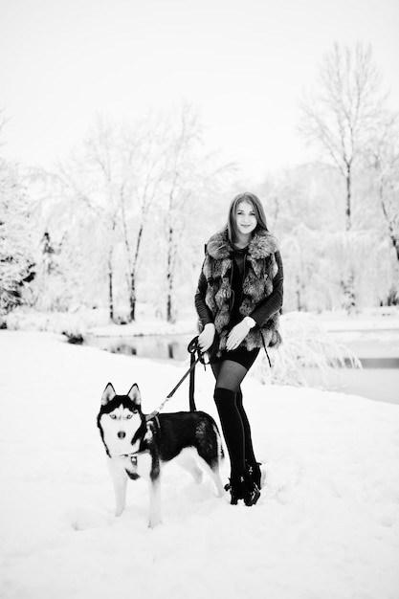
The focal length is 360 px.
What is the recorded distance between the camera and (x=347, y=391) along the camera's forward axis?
7180 millimetres

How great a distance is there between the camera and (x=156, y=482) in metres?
2.19

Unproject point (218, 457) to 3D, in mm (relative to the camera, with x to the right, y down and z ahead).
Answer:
(132, 1092, 2504)

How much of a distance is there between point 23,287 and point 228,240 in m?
15.7

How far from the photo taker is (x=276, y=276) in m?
2.62

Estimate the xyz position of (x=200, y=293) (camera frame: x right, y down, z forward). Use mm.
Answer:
(7, -48, 2824)

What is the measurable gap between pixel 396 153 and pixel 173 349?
49.5 ft

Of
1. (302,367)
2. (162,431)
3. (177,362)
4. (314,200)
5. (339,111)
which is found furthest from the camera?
(314,200)

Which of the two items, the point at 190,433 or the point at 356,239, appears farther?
the point at 356,239

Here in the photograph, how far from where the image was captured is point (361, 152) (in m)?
19.7

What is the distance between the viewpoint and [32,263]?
16.0m

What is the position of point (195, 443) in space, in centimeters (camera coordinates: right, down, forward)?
(-3, 97, 244)

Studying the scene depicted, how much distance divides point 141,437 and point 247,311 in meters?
1.08

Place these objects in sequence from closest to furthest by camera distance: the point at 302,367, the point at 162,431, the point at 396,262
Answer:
the point at 162,431 < the point at 302,367 < the point at 396,262

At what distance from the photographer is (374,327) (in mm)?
16703

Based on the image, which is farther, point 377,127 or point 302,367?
point 377,127

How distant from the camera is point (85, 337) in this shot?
18.4 m

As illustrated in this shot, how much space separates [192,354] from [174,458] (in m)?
0.71

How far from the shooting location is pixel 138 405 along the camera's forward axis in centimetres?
219

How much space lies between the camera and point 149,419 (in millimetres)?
2283

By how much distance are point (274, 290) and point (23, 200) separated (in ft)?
57.6

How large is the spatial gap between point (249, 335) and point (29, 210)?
65.9 ft

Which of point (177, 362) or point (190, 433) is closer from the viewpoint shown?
point (190, 433)
